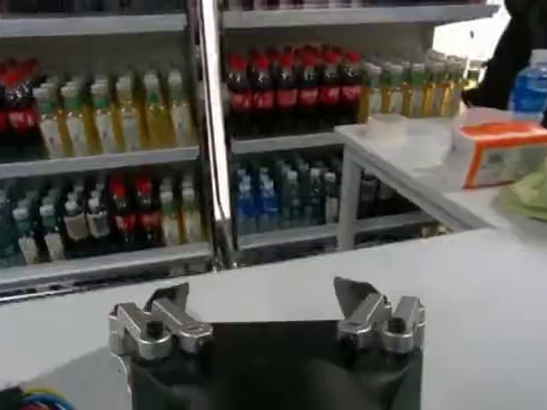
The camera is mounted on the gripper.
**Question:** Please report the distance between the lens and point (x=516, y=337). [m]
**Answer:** 0.343 m

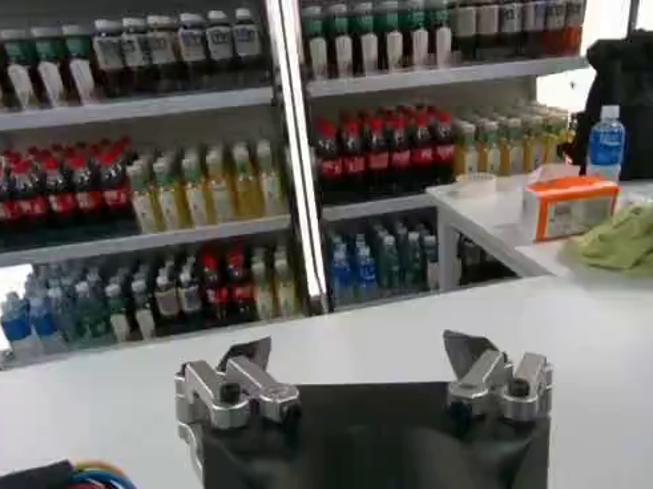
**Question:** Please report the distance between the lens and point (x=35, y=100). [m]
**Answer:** 1.179 m

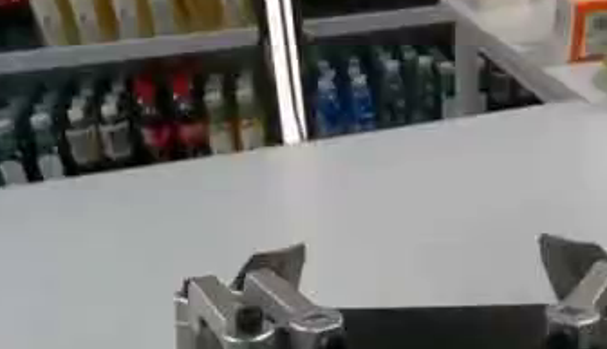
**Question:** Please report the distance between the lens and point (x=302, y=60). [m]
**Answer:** 1.250 m

